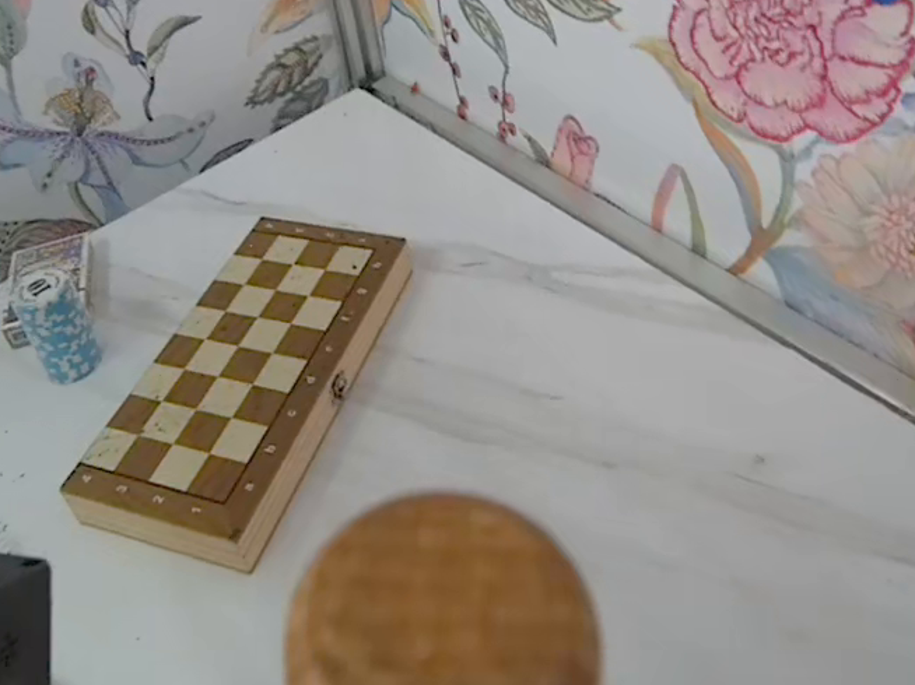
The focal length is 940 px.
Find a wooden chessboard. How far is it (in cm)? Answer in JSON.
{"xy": [185, 476], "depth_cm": 53.3}
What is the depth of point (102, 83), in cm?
79.5
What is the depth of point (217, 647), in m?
0.485
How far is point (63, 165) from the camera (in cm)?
80.1
